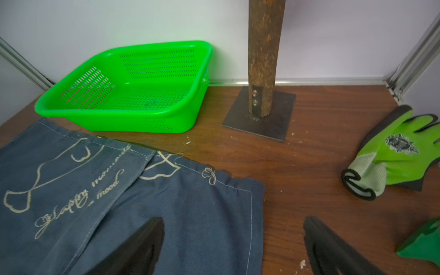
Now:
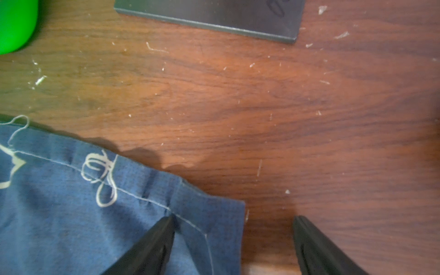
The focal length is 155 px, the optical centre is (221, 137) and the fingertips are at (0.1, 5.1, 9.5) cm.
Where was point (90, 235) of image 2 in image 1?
[202, 196]
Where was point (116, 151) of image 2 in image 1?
[214, 169]
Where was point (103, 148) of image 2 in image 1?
[212, 166]
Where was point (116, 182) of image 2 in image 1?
[216, 177]
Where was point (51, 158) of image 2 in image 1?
[190, 168]
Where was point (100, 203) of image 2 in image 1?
[210, 183]
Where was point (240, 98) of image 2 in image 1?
[263, 157]
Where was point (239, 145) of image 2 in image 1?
[263, 172]
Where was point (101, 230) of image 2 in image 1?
[209, 194]
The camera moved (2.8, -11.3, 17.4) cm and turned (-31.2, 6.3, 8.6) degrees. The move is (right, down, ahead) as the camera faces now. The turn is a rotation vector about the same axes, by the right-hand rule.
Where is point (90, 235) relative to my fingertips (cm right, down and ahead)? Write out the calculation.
Same point in image 1: (202, 196)
Lens distortion: small
Corrected for the turn = (202, 196) rotated by (31.2, -6.3, -8.6) degrees = (188, 113)
Parallax in y = 113 - 235 = -122 px
Pixels from centre = 113 - 137 = -24 px
Depth = (focal length * move down - pixels from centre * move ahead) / parallax = (155 * (-11.3) - (-24) * 17.4) / (-122) = (-1751.5 - (-417.6)) / (-122) = -1333.9 / (-122) = 10.9 cm
Right of the camera ~ -9.4 cm
Down from the camera ~ 6.5 cm
From the fingertips = (right, down, depth) - fingertips = (-9.4, 6.5, 10.9) - (0.1, 5.1, 9.5) = (-9.5, 1.4, 1.4) cm
Between the fingers? no
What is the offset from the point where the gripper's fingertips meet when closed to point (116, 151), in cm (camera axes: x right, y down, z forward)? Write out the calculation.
Same point in image 1: (214, 169)
Lens distortion: small
Corrected for the turn = (214, 169) rotated by (31.2, -6.3, -8.6) degrees = (194, 84)
Parallax in x = 194 - 116 = 78 px
Pixels from centre = 194 - 221 = -27 px
Depth = (focal length * move right - pixels from centre * move ahead) / parallax = (155 * 2.8 - (-27) * 17.4) / 78 = (434 - (-469.8)) / 78 = 903.8 / 78 = 11.6 cm
Right of the camera = (x - centre x) * depth / focal length = (116 - 221) * 11.6 / 155 = -7.9 cm
Down from the camera = (y - centre y) * depth / focal length = (151 - 137) * 11.6 / 155 = 1.0 cm
From the fingertips = (right, down, depth) - fingertips = (-7.9, 1.0, 11.6) - (0.1, 5.1, 9.5) = (-8.0, -4.1, 2.1) cm
Between the fingers? no
